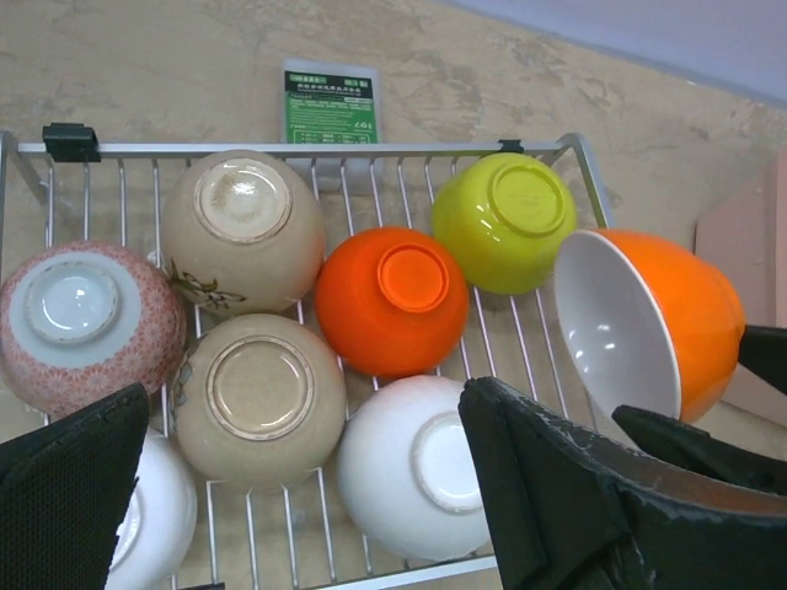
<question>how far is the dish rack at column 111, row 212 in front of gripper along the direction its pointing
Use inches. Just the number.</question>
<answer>9.8</answer>
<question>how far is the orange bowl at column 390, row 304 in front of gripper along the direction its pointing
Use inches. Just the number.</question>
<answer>5.4</answer>
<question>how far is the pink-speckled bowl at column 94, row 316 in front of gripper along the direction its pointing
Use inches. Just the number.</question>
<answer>4.1</answer>
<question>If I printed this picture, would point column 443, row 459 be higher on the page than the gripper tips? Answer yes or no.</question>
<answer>no</answer>
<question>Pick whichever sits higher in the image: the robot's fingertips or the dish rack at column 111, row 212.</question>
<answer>the dish rack at column 111, row 212</answer>
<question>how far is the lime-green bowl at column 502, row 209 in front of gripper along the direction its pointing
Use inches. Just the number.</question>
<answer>8.4</answer>
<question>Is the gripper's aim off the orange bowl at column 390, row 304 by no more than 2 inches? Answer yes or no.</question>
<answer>no</answer>
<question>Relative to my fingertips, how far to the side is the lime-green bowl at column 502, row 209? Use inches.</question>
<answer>right by 4.7</answer>
